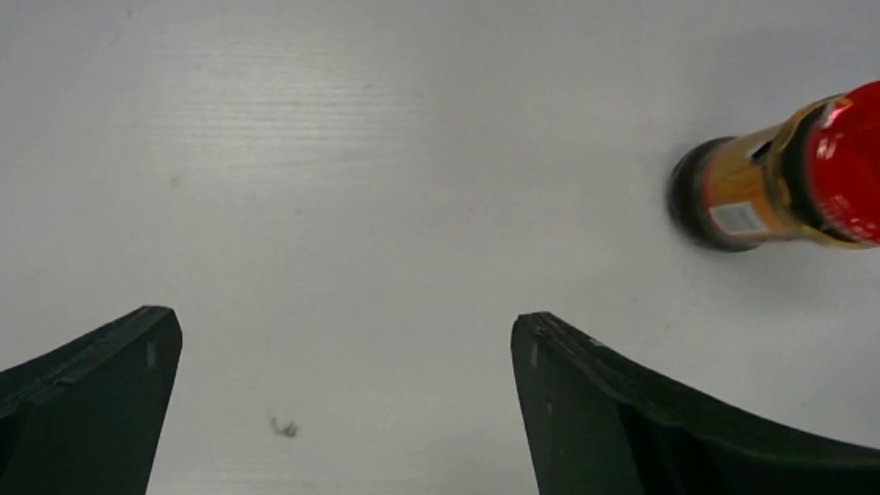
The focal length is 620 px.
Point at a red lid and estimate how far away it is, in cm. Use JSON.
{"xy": [842, 145], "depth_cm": 23.3}
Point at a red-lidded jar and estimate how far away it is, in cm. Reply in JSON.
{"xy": [801, 178], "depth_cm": 24.6}
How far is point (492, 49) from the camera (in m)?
0.368
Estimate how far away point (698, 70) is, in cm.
36.7
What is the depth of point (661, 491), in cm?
7.8
